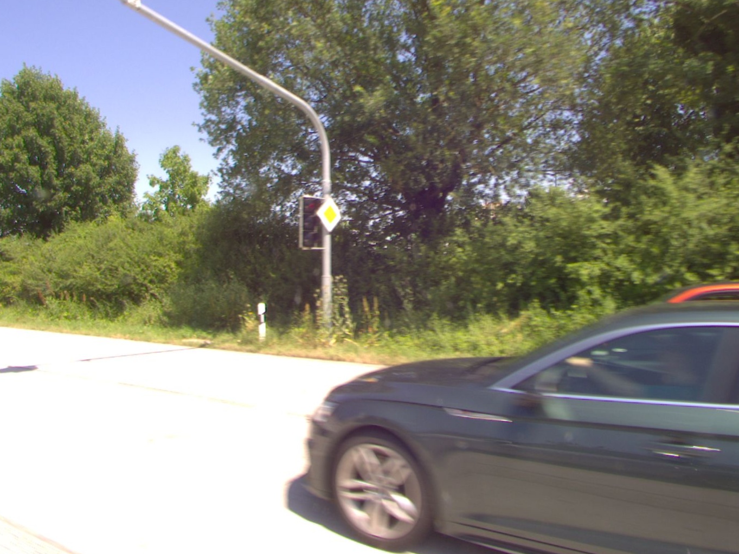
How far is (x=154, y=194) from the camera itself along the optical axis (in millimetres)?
23847

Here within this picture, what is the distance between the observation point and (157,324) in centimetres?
1685

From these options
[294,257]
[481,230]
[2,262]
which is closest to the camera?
[481,230]

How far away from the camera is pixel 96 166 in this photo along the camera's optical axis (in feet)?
106

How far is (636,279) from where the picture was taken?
421 inches

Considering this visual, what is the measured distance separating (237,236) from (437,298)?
10412 millimetres

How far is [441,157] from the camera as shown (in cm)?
1500

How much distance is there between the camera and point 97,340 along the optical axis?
14.5 meters

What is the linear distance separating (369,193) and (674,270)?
9.19 meters

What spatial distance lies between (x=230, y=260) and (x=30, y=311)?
11.2 metres

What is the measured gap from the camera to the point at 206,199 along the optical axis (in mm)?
24262

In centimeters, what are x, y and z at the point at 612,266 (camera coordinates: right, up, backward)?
(539, 21, -1178)

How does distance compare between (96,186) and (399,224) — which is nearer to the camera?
(399,224)

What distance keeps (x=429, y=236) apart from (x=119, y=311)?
40.7 feet

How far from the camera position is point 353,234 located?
19.1m

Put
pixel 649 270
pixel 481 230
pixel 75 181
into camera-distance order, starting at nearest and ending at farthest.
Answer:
pixel 649 270
pixel 481 230
pixel 75 181

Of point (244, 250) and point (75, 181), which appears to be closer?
point (244, 250)

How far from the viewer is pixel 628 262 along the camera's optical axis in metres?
11.0

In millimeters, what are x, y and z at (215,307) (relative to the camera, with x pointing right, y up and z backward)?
(-4883, -922, -16927)

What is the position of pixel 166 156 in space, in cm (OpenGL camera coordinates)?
(-919, 524, -2405)

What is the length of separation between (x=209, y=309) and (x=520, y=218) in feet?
33.4

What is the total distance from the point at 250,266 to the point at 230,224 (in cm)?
253
